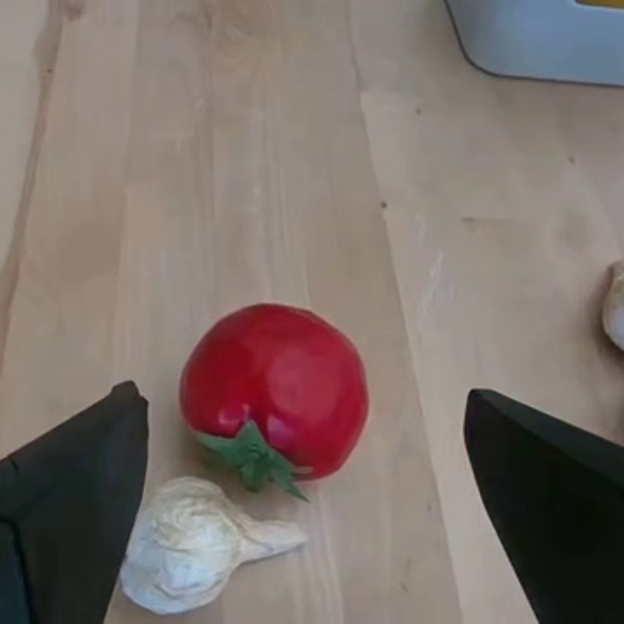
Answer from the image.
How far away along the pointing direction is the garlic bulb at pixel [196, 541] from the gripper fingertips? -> about 0.048 metres
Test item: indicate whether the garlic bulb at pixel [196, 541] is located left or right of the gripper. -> left
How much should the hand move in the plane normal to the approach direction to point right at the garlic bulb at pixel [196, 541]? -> left: 0.031 metres; down: 0.076 metres
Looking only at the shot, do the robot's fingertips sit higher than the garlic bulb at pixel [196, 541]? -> yes
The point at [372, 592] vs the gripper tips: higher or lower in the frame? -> lower
